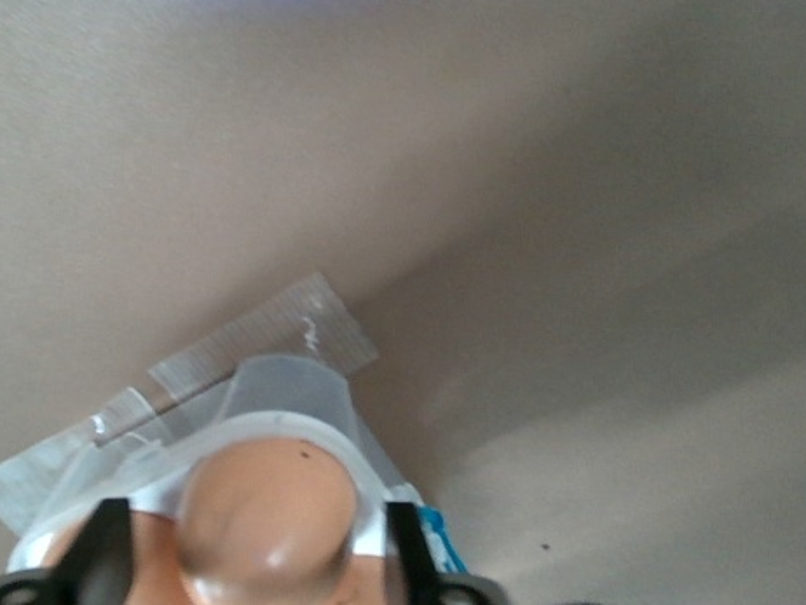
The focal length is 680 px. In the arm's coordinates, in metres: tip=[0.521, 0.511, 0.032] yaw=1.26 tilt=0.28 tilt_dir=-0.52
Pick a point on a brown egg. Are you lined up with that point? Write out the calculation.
Brown egg: pixel (269, 504)
Spot straight below the gripper: (261, 534)
Gap right in the image ≈ 0.003 m
Gap up in the image ≈ 0.017 m
Image right, in the arm's axes = (cos(yaw), sin(yaw)) = (cos(1.26), sin(1.26)) = (0.306, 0.952)
Image up, in the arm's axes = (-sin(yaw), cos(yaw)) = (-0.952, 0.306)
Move = gap right × image right + gap up × image up = 0.003 × (0.306, 0.952) + 0.017 × (-0.952, 0.306) = (-0.015, 0.008) m
Goal = tip + move = (0.521, 0.511) + (-0.015, 0.008) = (0.506, 0.519) m
Length of the move = √((-0.015)² + 0.008²) = 0.017 m
Lined up (within 0.02 m)? 0.017 < 0.02, so yes
